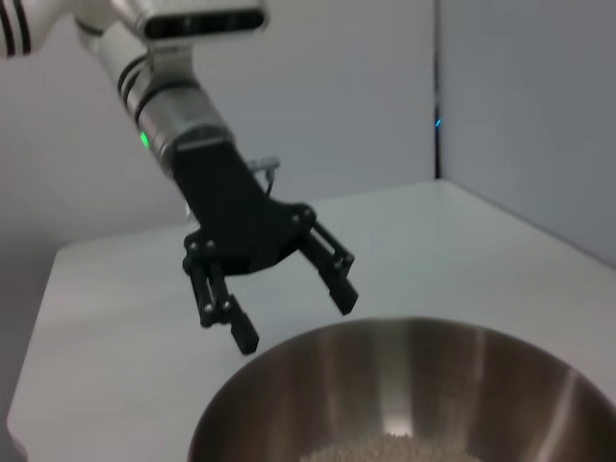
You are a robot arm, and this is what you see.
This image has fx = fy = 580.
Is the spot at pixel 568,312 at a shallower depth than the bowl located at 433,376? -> No.
